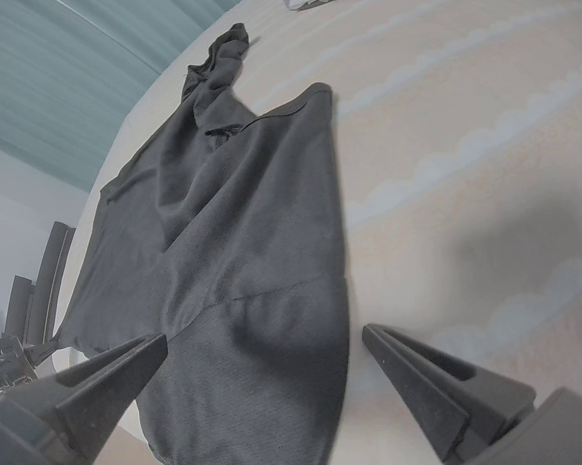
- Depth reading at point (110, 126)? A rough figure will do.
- around 1265mm
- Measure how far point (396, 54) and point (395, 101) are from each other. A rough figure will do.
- around 55mm
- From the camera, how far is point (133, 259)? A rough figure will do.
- around 210mm
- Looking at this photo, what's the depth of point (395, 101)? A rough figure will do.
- around 118mm
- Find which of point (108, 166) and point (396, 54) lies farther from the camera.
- point (108, 166)
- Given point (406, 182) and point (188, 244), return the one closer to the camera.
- point (406, 182)
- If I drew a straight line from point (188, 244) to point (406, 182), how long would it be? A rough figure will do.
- around 141mm
